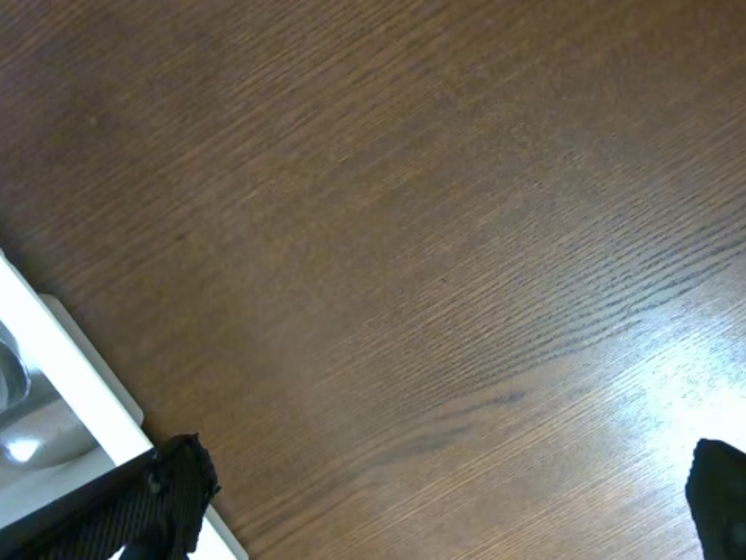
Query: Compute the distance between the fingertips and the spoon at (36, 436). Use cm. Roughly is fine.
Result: 26 cm
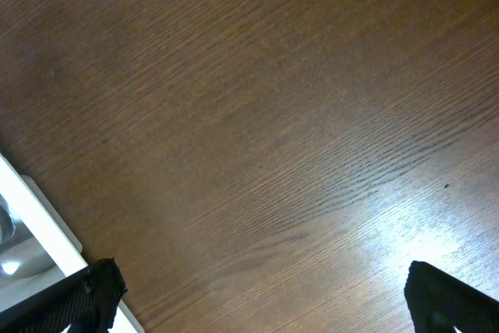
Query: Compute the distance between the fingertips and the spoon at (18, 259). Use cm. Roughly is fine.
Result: 26 cm
